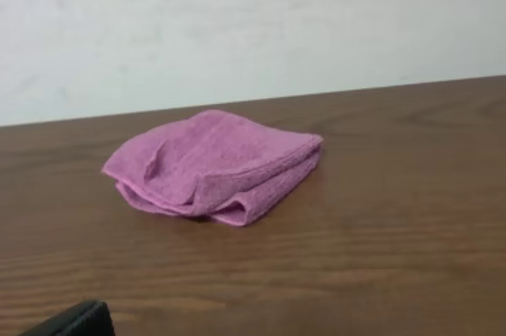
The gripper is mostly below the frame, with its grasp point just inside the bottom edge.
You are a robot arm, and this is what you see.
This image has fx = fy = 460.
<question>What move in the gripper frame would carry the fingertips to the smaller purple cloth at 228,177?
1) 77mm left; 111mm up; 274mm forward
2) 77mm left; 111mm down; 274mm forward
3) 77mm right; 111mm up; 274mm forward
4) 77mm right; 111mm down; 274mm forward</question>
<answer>2)</answer>
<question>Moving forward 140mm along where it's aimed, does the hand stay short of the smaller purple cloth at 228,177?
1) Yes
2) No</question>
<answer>1)</answer>
